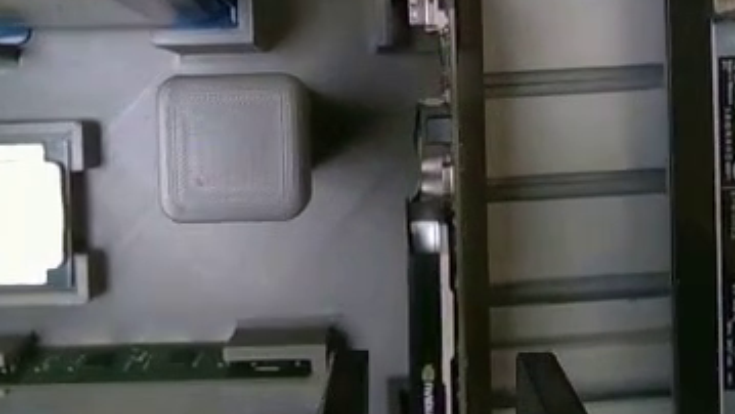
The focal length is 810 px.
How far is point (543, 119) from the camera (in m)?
0.30
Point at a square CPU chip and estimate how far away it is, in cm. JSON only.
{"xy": [7, 210], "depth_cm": 28.0}
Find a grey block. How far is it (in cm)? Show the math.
Pixel: (232, 148)
Edges: (158, 148), (310, 148)
Size in pixels = 310 − 158 = 152 px
Actual size ≈ 2.9 cm
Distance = focal length × actual size / size in pixels = 810 × 2.9 / 152 = 15.5 cm
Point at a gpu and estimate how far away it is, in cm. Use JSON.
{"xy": [445, 224], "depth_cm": 22.2}
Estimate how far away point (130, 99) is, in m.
0.30
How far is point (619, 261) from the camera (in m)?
0.30
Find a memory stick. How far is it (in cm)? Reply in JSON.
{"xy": [121, 359], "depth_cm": 28.4}
